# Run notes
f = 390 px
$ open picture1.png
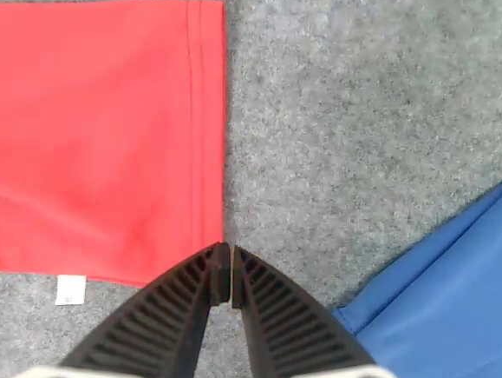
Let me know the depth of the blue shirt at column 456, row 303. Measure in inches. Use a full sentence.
Relative to the camera, the blue shirt at column 456, row 303 sits at a depth of 9.3 in.
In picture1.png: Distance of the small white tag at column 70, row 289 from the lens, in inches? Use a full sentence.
From the look of it, the small white tag at column 70, row 289 is 9.2 in from the camera.
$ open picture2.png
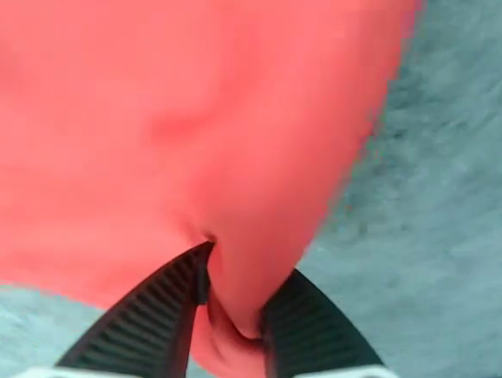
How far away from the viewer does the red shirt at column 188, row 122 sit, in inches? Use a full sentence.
The camera is separated from the red shirt at column 188, row 122 by 5.3 in.
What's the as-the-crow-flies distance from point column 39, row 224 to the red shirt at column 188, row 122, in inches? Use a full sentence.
Point column 39, row 224 and the red shirt at column 188, row 122 sit about 3.1 in from each other.
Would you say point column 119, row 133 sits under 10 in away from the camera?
yes
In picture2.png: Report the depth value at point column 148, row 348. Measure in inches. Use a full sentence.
The distance from the camera to point column 148, row 348 comes out to 3.4 in.
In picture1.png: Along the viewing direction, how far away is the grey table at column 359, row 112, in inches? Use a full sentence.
Along the camera's viewing axis, the grey table at column 359, row 112 is 9.1 in out.
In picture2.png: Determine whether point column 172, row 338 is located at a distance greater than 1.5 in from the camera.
yes
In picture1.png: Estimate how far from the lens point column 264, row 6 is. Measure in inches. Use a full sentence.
Relative to the camera, point column 264, row 6 sits at a depth of 8.5 in.
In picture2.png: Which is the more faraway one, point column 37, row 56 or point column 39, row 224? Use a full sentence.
Of the two, point column 37, row 56 and point column 39, row 224, the farther is point column 39, row 224.
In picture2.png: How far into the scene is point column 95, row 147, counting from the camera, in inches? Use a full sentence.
The camera sees point column 95, row 147 at a depth of 5.6 in.
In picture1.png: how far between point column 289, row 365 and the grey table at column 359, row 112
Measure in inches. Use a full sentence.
A string stretched from point column 289, row 365 to the grey table at column 359, row 112 would measure 7.1 in.
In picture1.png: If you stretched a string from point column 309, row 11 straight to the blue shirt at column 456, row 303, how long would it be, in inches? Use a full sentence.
The 3D distance between point column 309, row 11 and the blue shirt at column 456, row 303 comes to 7.6 in.
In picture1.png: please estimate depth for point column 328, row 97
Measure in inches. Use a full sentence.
The image puts point column 328, row 97 at a depth of 9.0 in.
